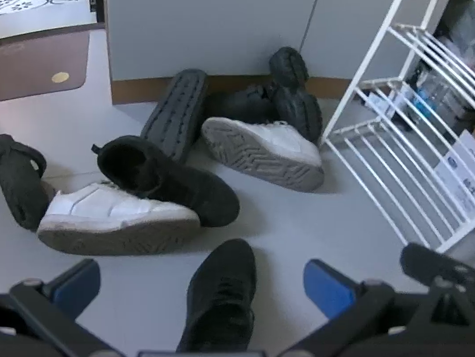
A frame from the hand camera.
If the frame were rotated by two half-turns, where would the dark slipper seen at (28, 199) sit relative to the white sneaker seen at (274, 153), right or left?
Left

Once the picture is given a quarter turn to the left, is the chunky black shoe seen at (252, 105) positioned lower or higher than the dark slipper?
Higher

